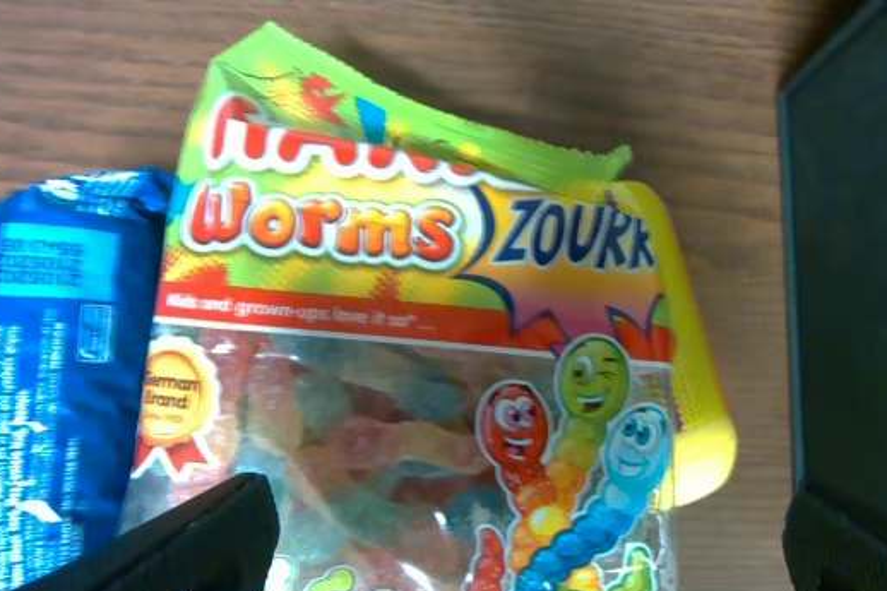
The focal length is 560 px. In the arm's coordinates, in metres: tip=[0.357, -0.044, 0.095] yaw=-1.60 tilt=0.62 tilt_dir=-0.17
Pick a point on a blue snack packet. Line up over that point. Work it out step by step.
Blue snack packet: at (67, 238)
Spot straight below the gripper: (509, 479)
Gap right in the image ≈ -0.106 m
Gap up in the image ≈ 0.054 m
Image right, in the arm's axes = (cos(yaw), sin(yaw)) = (cos(-1.60), sin(-1.60)) = (-0.029, -1.000)
Image up, in the arm's axes = (-sin(yaw), cos(yaw)) = (1.000, -0.029)
Move = gap right × image right + gap up × image up = -0.106 × (-0.029, -1.000) + 0.054 × (1.000, -0.029) = (0.057, 0.104) m
New position = tip + move = (0.357, -0.044) + (0.057, 0.104) = (0.414, 0.060) m
Length of the move = √(0.057² + 0.104²) = 0.119 m
Lined up already (within 0.02 m)? 0.119 ≥ 0.02, so no
